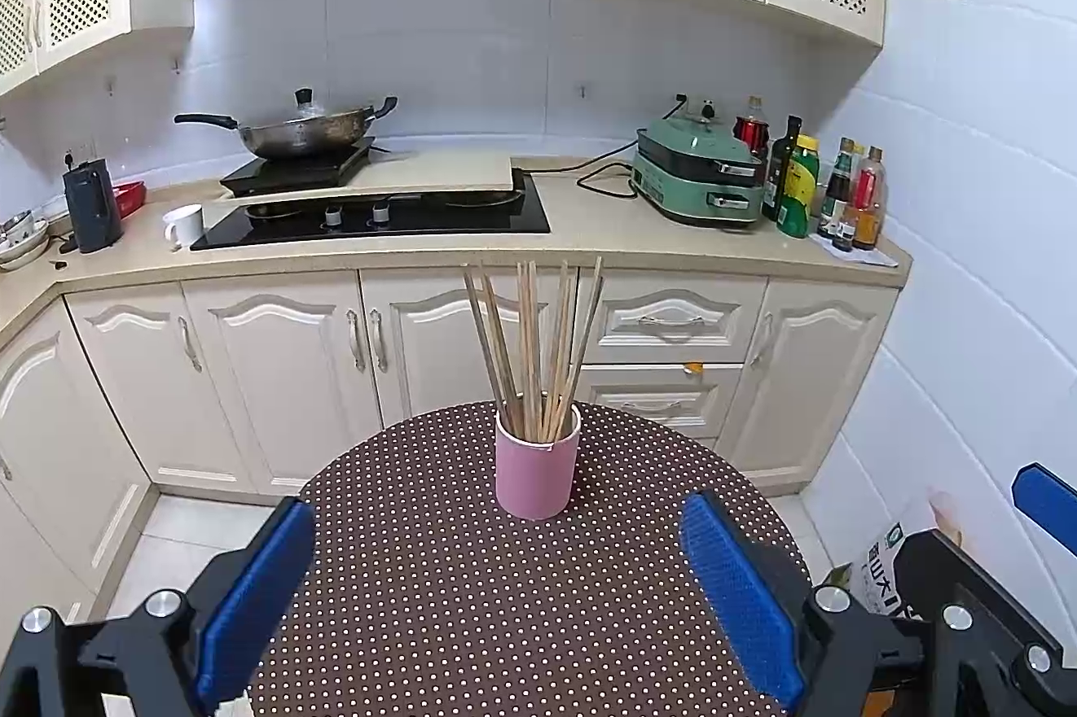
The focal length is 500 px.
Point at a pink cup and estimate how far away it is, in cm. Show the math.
Pixel: (538, 466)
Edges: (494, 465), (575, 465)
Size in pixels = 575 - 494 = 81 px
Physical size ≈ 7.6 cm
Distance from the camera = focal length · physical size / size in pixels = 500 · 7.6 / 81 = 46.9 cm
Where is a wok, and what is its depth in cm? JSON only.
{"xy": [308, 133], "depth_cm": 89.1}
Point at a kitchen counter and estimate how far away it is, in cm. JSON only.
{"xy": [577, 226], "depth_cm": 94.1}
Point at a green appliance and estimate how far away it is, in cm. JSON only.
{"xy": [699, 181], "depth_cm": 90.7}
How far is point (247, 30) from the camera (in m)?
1.013
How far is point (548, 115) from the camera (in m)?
1.215
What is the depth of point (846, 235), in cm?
91.4
